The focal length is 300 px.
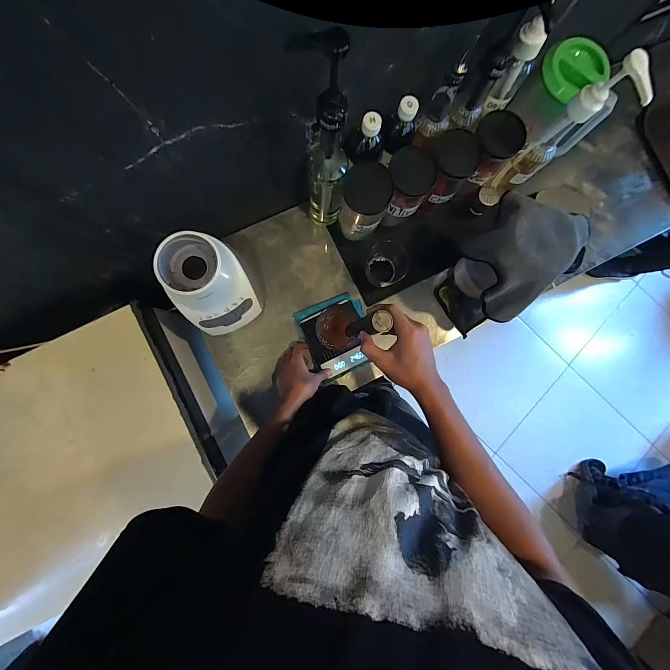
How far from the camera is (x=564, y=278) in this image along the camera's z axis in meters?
0.76

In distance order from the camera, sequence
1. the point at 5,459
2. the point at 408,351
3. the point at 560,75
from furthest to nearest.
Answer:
the point at 5,459
the point at 560,75
the point at 408,351

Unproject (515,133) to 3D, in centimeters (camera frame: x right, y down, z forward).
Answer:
(34.2, -38.4, 56.5)

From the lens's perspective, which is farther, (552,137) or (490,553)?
(552,137)

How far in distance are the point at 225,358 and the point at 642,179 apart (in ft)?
3.83

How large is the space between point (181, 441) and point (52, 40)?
0.58m

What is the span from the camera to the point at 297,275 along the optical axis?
720 mm

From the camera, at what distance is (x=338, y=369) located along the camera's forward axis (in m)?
0.68

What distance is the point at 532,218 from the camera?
1.646 ft

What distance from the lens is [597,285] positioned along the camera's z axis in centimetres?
167.4

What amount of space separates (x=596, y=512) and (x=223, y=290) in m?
1.73

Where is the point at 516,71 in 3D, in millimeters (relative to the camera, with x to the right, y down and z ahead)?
(327, -475, 536)

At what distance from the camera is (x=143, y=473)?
594mm

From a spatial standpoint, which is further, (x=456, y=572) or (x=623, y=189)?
(x=623, y=189)

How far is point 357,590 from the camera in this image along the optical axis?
17.2 cm

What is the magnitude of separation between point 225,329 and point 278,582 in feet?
1.76

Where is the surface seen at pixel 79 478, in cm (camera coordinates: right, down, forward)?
(-51.1, 28.7, 59.3)

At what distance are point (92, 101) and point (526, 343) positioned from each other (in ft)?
5.99

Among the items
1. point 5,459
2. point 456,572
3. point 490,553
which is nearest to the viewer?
point 456,572

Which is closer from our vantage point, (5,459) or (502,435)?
(5,459)

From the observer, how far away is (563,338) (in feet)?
6.28

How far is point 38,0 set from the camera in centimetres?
23.8

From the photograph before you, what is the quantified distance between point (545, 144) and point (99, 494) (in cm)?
109.8
